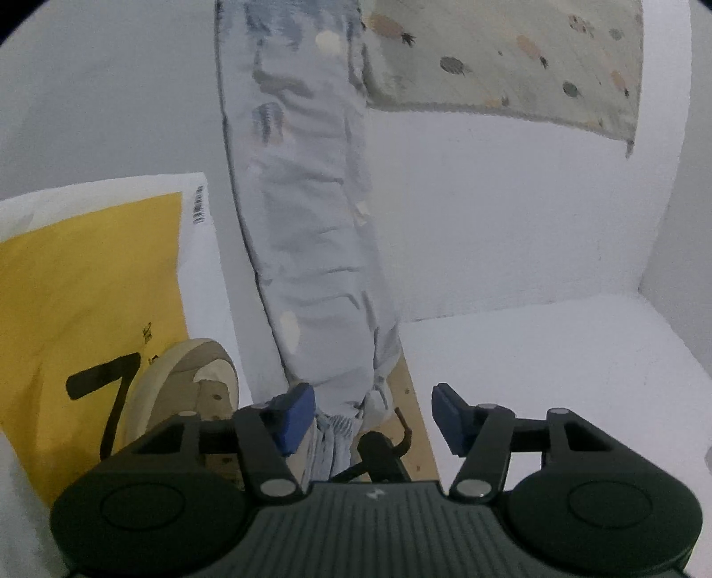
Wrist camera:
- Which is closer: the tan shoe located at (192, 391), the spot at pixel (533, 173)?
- the tan shoe located at (192, 391)
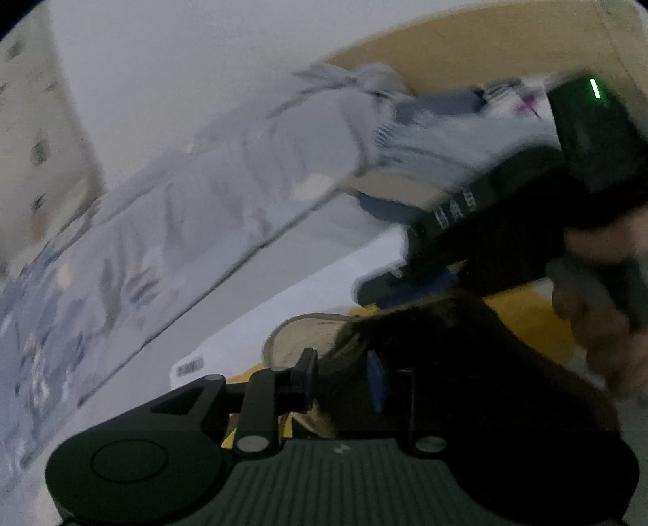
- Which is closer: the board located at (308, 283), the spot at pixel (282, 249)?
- the board located at (308, 283)
